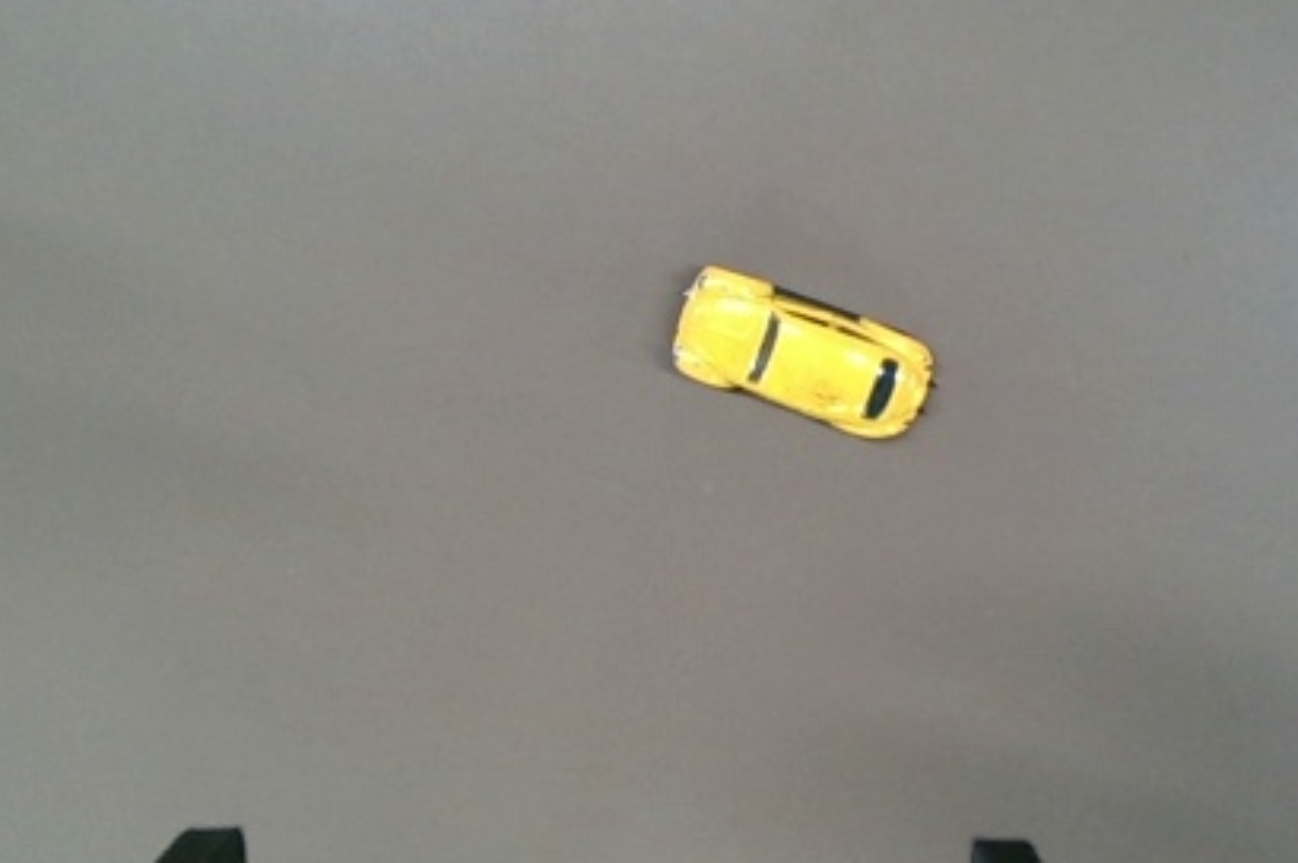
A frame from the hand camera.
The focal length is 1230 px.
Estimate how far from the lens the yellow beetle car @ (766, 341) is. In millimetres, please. 495 mm
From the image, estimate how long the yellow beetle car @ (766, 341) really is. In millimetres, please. 106 mm
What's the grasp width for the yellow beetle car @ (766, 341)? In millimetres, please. 44 mm
